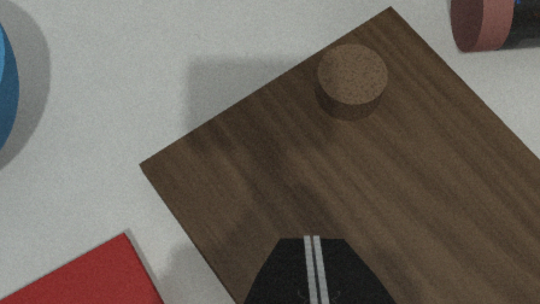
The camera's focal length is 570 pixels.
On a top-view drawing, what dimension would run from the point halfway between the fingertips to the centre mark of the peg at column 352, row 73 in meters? 0.117m
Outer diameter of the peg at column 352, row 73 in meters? 0.034m
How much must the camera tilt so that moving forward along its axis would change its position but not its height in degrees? 65 degrees
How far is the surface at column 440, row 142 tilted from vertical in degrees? 90 degrees
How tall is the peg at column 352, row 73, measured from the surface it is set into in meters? 0.017m
